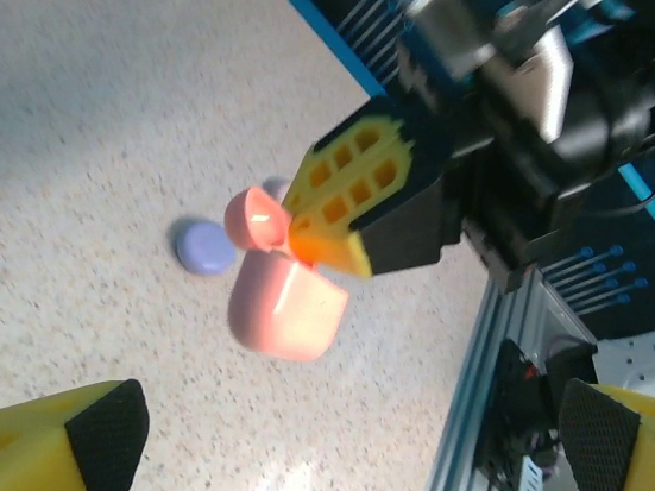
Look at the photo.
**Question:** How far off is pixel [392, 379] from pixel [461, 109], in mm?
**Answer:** 371 mm

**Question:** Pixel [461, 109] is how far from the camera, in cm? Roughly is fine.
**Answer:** 16 cm

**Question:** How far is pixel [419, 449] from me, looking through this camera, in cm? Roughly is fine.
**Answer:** 46 cm

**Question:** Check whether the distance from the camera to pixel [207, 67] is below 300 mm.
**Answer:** No

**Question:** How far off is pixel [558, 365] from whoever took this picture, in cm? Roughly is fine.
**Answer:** 50 cm

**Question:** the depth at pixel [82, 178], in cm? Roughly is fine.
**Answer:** 37 cm

